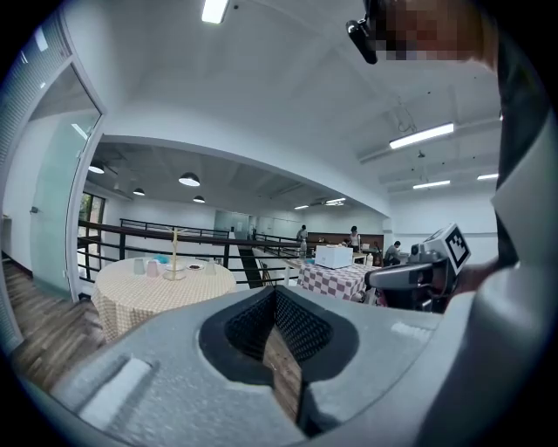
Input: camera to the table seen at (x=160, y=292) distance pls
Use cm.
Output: about 51.4 cm
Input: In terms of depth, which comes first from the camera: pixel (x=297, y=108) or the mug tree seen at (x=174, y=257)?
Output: the mug tree seen at (x=174, y=257)
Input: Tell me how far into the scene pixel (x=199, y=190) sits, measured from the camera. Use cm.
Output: about 609.2 cm
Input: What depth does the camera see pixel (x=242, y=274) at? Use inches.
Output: about 171.0 in
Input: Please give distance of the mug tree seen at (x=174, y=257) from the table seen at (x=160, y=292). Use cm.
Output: about 29.9 cm
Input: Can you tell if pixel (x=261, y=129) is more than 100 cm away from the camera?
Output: yes
